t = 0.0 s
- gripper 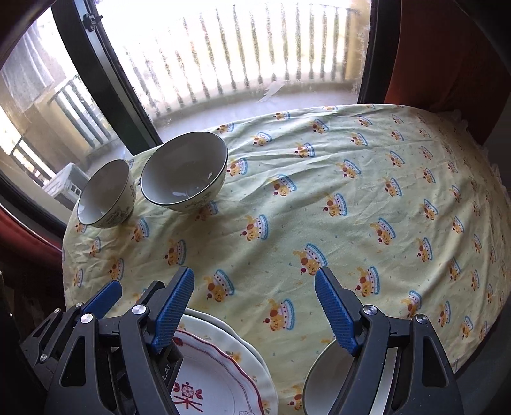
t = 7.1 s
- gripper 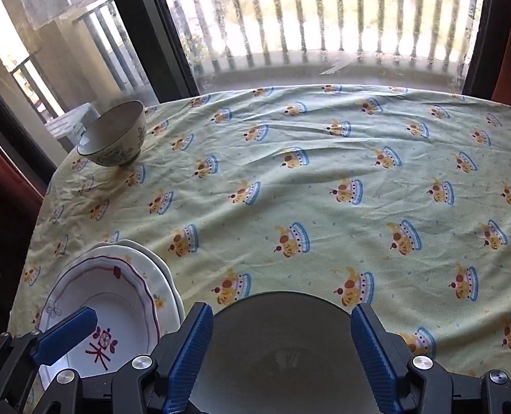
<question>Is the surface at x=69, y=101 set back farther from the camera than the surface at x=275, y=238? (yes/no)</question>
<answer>Yes.</answer>
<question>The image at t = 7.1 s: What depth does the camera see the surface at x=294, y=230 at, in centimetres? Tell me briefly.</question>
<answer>Depth: 28.1 centimetres.</answer>
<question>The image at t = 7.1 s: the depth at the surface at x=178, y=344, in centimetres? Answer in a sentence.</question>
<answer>I'd say 8.6 centimetres.</answer>
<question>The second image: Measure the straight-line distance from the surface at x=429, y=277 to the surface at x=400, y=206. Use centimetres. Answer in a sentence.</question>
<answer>That's roughly 8.7 centimetres.</answer>
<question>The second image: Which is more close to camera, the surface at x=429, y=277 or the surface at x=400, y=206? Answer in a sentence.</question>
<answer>The surface at x=429, y=277 is in front.</answer>
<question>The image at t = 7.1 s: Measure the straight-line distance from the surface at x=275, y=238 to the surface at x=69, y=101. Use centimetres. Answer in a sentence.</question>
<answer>The distance is about 265.3 centimetres.</answer>
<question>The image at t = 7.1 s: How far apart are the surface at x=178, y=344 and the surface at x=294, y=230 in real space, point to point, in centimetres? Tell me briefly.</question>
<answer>Roughly 20.8 centimetres.</answer>
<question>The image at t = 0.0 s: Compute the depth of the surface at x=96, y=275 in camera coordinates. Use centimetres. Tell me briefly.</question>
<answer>Looks like 24.8 centimetres.</answer>
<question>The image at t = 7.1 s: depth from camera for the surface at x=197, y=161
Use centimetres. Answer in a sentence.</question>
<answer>The surface at x=197, y=161 sits about 37.6 centimetres away.</answer>
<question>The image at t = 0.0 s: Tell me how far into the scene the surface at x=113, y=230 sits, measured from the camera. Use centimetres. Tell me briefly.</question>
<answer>Maybe 28.6 centimetres.</answer>
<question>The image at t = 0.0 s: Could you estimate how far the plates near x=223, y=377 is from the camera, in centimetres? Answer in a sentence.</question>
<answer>The plates near x=223, y=377 sit about 14.8 centimetres away.</answer>
